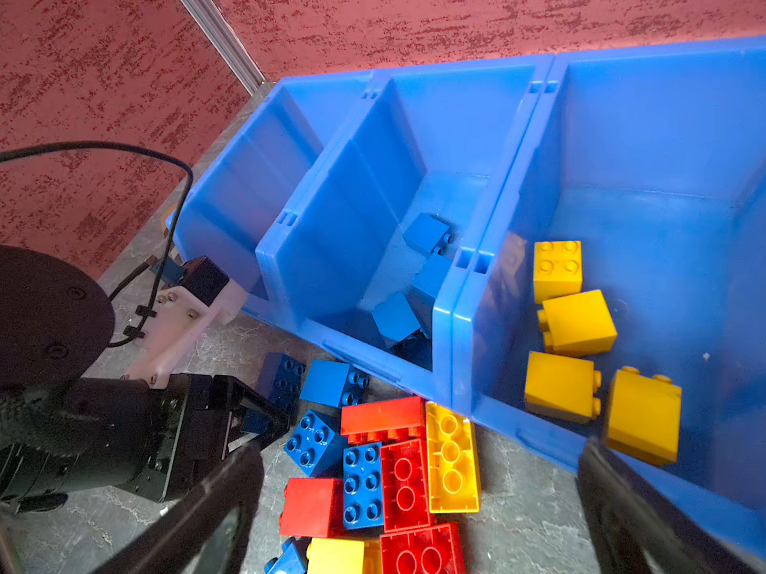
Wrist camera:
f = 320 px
1. 44 millimetres forward along the gripper axis — would that still leave it short of the yellow lego at x=646, y=401? Return a boolean.
true
2. Estimate how much forward motion is left before the fingertips draw level with the yellow square brick at x=562, y=379. Tell me briefly.
Approximately 95 millimetres.
3. Could you tell me how far to the left or right the yellow square brick at x=562, y=379 is from the fingers? Tell me briefly.
My estimate is 92 millimetres to the right.
